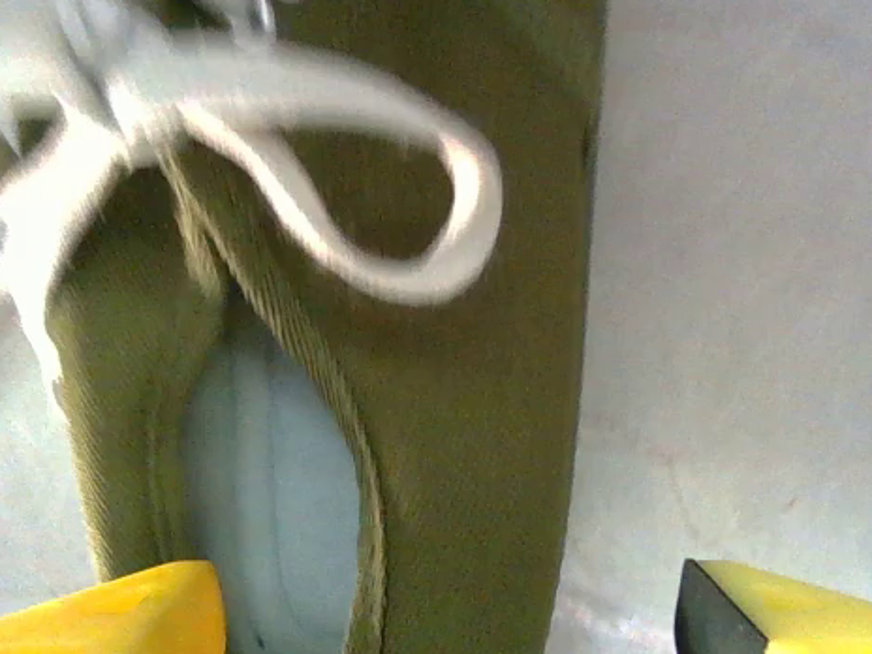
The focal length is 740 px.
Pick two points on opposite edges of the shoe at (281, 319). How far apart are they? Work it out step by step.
True size ≈ 8.8 cm
Edges: (21, 319), (581, 319)
Size in pixels = 581 − 21 = 560 px
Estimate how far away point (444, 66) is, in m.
0.10
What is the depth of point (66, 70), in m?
0.08
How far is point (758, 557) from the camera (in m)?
0.14
